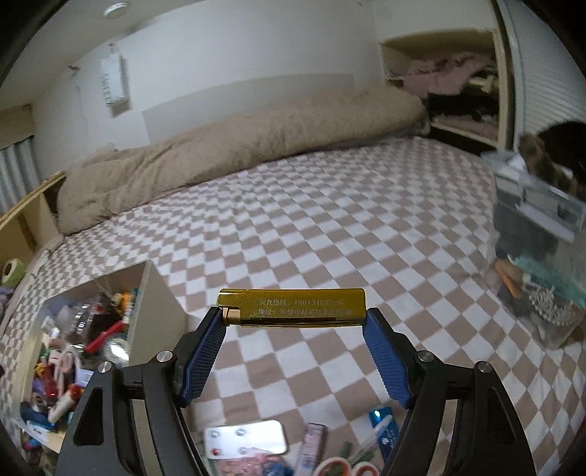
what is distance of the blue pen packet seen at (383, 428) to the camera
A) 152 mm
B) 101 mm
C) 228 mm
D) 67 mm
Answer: A
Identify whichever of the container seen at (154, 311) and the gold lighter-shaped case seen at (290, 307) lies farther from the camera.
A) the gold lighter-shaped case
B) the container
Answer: B
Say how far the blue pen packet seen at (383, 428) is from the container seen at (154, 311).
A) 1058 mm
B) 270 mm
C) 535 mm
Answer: B
